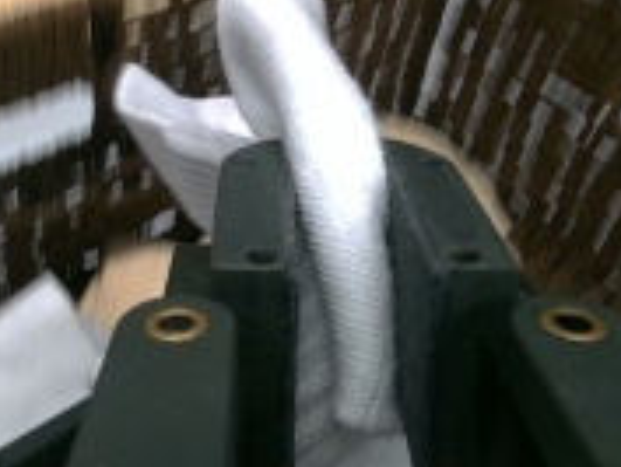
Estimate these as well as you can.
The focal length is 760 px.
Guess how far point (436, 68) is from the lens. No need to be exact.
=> 303 millimeters.
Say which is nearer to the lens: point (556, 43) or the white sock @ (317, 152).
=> The white sock @ (317, 152).
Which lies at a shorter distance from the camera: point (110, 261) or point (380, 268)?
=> Point (380, 268).
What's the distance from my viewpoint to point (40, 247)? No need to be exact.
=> 227 millimeters.
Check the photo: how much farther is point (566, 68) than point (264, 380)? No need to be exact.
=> 179 millimeters.
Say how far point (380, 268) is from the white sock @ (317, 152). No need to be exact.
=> 17 millimeters.
